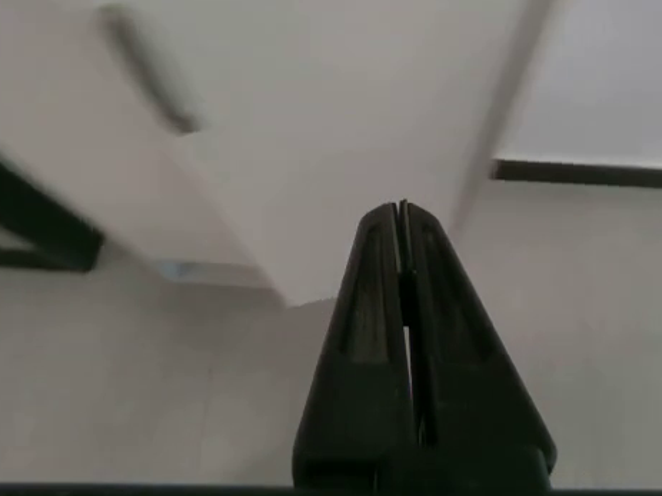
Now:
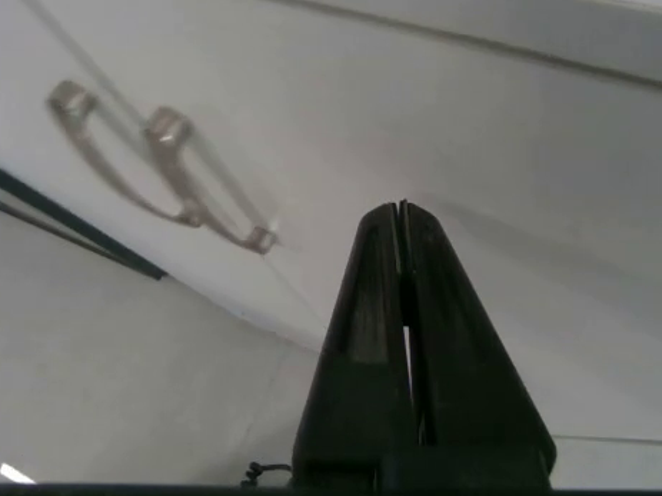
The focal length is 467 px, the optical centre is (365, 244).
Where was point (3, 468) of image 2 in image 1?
out of view
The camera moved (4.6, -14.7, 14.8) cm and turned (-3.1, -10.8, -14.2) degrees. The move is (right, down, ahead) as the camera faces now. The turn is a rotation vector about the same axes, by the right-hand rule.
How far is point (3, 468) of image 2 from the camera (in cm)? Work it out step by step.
Same point in image 1: out of view, so can't triangulate
Estimated depth ≈ 75.3 cm
